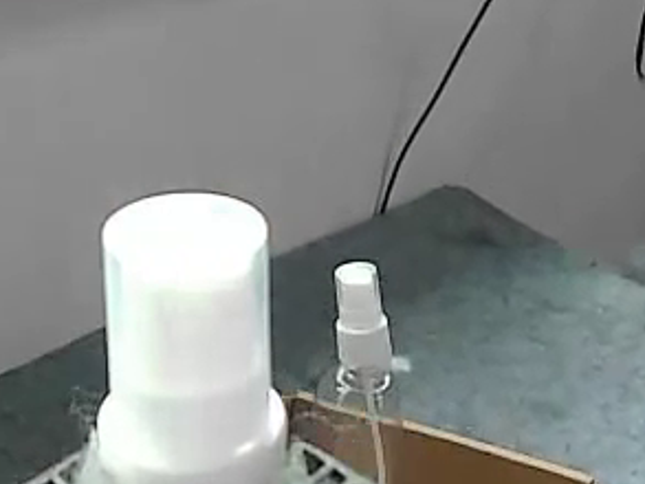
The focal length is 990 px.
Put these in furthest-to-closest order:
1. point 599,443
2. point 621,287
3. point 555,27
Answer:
1. point 555,27
2. point 621,287
3. point 599,443

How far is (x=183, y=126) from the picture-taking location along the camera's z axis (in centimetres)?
61.0

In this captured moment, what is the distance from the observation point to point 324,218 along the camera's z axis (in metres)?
0.748

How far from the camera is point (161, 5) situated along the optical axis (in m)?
0.557

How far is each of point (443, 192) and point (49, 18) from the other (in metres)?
0.406

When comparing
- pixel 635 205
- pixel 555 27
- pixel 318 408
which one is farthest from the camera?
pixel 635 205

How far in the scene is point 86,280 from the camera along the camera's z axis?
0.607m

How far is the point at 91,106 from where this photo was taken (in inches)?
21.76

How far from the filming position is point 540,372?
0.630 metres

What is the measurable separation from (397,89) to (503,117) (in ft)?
0.395

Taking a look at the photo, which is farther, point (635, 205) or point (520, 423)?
point (635, 205)

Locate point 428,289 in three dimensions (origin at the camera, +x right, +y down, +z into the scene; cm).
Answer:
(7.2, 3.3, 70.3)

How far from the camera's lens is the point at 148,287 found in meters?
0.100

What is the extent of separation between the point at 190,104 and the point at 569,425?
290 mm

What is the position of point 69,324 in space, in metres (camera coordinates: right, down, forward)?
(-0.159, 0.051, 0.611)

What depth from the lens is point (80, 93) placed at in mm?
543

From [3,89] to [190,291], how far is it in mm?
442

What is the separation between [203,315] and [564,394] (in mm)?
539

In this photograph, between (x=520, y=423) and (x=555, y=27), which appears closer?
(x=520, y=423)

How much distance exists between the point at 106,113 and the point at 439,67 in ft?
0.960

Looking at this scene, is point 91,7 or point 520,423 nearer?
point 91,7

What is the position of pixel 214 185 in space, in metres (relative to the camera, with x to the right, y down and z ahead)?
(-0.070, -0.037, 0.650)

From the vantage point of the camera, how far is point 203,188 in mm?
643
